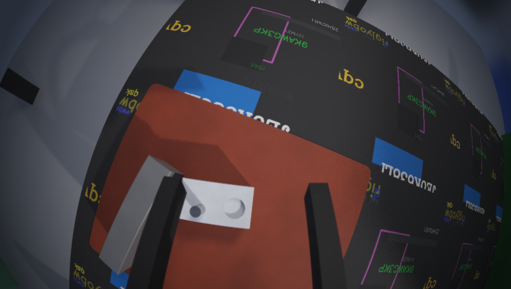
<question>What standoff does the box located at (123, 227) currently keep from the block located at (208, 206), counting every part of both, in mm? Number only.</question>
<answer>9</answer>
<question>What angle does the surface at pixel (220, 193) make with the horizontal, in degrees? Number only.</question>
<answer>0</answer>
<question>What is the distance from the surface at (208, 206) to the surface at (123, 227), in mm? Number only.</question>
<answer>89</answer>
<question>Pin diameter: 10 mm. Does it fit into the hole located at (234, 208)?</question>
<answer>yes</answer>
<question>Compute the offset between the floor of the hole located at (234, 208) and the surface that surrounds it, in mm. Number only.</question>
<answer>4</answer>
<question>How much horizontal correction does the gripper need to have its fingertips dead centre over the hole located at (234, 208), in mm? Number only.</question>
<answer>19</answer>
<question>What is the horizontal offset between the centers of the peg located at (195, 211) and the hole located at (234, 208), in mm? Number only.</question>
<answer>31</answer>
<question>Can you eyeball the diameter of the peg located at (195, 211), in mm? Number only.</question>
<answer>10</answer>
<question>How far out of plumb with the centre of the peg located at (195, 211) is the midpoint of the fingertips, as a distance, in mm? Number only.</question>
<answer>43</answer>
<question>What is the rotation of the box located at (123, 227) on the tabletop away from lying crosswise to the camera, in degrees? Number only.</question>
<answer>60</answer>
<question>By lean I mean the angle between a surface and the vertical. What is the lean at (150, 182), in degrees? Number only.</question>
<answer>90</answer>
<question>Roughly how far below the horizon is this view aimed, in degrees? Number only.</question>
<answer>77</answer>
